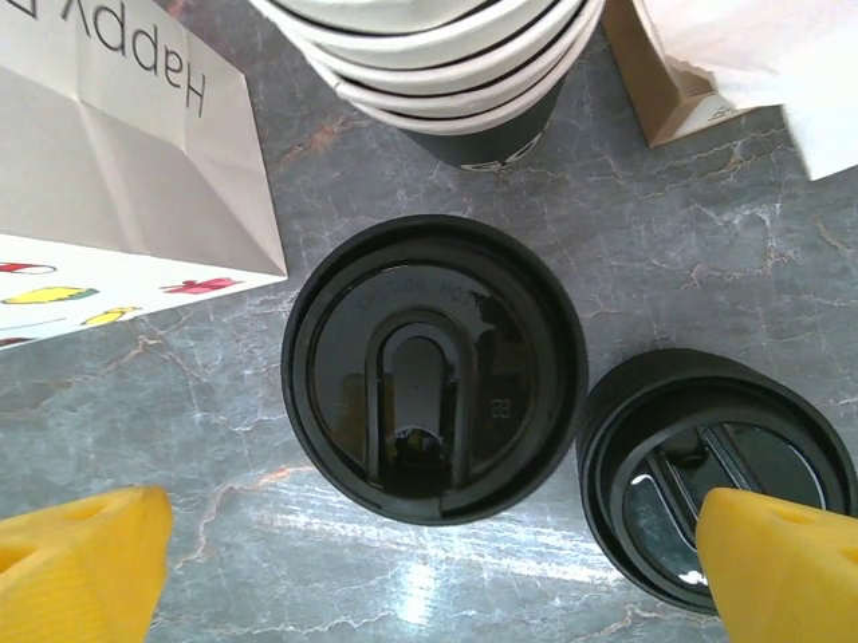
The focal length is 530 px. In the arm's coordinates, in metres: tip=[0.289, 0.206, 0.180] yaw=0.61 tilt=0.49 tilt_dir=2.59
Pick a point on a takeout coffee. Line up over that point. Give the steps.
Takeout coffee: pixel (432, 369)
Where the gripper would land: (470, 454)
Error right in the image ≈ -0.010 m
Error up in the image ≈ 0.023 m
Image right, in the arm's axes = (cos(yaw), sin(yaw)) = (cos(0.61), sin(0.61)) = (0.820, 0.573)
Image up, in the arm's axes = (-sin(yaw), cos(yaw)) = (-0.573, 0.820)
Move = error right × image right + error up × image up = -0.010 × (0.820, 0.573) + 0.023 × (-0.573, 0.820) = (-0.021, 0.013) m
New position = tip + move = (0.289, 0.206) + (-0.021, 0.013) = (0.268, 0.219) m
Distance to move = √((-0.021)² + 0.013²) = 0.025 m
Lined up before moving (within 0.02 m)? 0.025 ≥ 0.02, so no
